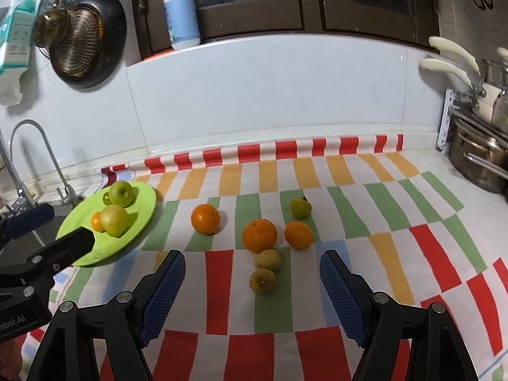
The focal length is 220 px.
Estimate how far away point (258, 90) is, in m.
0.39
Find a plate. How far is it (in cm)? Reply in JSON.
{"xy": [140, 211], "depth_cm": 34.1}
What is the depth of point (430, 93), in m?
0.36
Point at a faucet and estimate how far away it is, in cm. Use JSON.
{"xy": [70, 198], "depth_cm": 40.8}
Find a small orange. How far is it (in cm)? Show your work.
Pixel: (260, 233)
Endpoints: (243, 242), (275, 228)
Size in the image = sqrt((275 - 243)**2 + (242 - 228)**2) = 35 px
Physical size ~ 4.1 cm
Depth = focal length * physical size / size in the image = 220 * 4.1 / 35 = 25.8 cm
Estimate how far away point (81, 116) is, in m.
0.40
